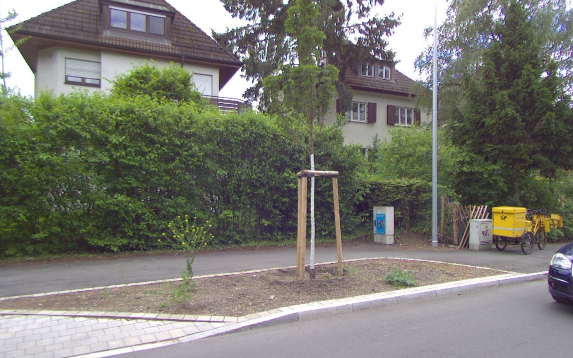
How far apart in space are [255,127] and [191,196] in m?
2.66

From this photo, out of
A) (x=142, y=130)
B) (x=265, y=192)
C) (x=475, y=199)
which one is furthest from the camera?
(x=475, y=199)

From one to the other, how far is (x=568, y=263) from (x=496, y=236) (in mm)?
6004

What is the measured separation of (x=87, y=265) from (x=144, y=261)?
106 centimetres

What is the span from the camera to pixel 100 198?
856cm

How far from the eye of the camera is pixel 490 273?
7.39 m

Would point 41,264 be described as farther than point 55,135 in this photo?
No

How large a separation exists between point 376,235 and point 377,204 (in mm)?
1610

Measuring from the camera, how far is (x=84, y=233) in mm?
8572

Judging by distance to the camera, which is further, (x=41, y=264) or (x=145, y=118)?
(x=145, y=118)

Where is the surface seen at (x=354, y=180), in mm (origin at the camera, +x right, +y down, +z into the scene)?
(2319, 59, 13068)

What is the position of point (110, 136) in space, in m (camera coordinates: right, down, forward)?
(-3.99, -0.93, 8.58)

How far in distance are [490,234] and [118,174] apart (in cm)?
993

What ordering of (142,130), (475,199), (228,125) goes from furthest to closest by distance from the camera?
(475,199), (228,125), (142,130)

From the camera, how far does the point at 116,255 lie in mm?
8416

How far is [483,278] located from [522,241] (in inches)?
193

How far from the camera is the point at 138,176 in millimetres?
9087

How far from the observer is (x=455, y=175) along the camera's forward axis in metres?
14.7

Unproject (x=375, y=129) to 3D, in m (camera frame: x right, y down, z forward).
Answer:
(5.96, -3.20, 26.14)

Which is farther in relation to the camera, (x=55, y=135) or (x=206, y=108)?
(x=206, y=108)

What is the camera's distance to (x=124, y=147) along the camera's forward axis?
8.77 m

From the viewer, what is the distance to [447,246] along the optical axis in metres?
11.2

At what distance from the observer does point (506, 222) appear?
10.6m
